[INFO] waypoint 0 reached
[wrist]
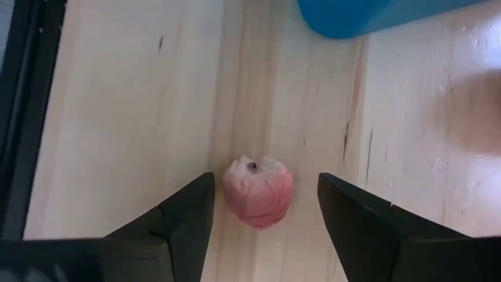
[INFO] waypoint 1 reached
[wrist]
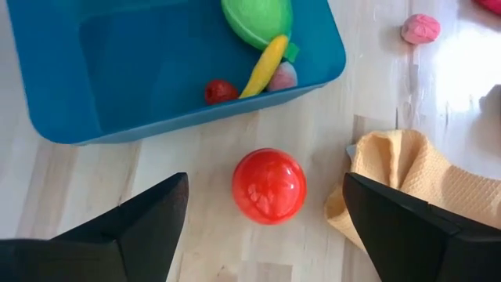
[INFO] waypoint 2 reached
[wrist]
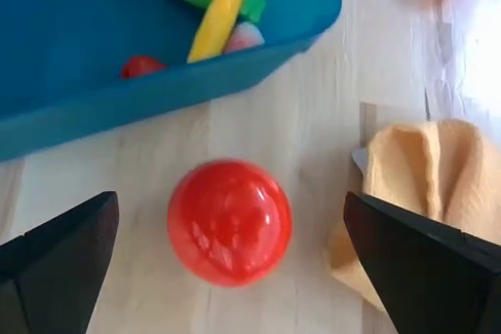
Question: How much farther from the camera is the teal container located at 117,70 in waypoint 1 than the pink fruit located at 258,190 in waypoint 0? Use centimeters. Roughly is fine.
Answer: 11

